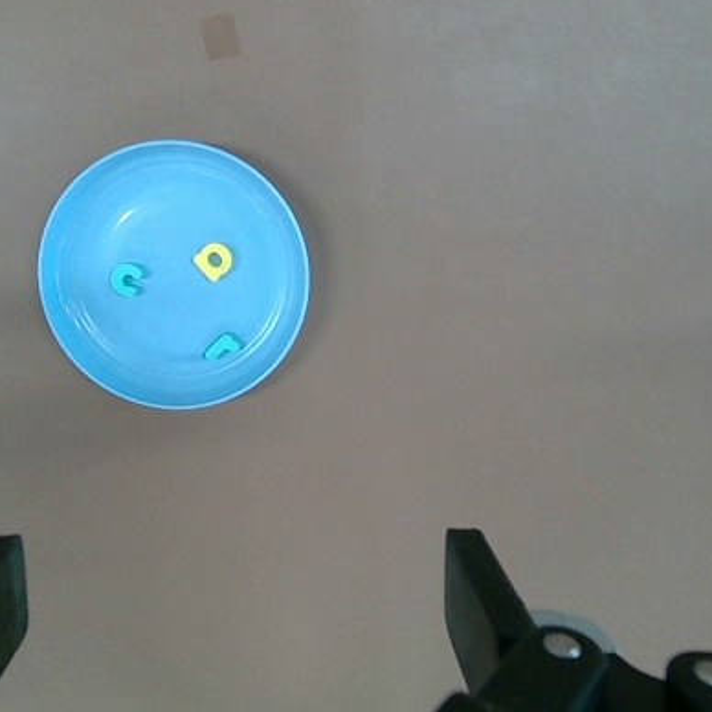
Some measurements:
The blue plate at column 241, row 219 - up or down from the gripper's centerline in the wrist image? Up.
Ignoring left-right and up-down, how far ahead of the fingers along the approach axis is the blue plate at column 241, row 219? 36.8 cm.
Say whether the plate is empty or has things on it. It has things on it.
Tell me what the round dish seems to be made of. It seems to be made of smooth, slightly shiny plastic.
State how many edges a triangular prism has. A triangular prism has nine edges.
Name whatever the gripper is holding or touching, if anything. Nothing; it looks empty.
